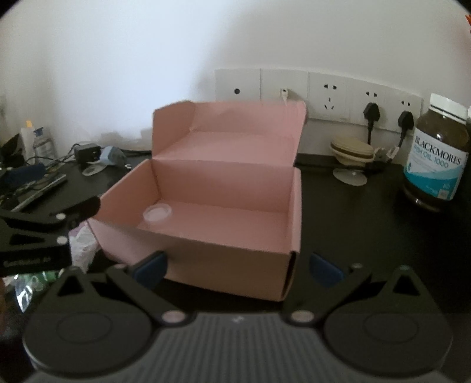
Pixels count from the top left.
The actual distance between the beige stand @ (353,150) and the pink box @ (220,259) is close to 300 millimeters.
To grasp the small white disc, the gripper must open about 33 millimeters.
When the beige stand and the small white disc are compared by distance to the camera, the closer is the small white disc.
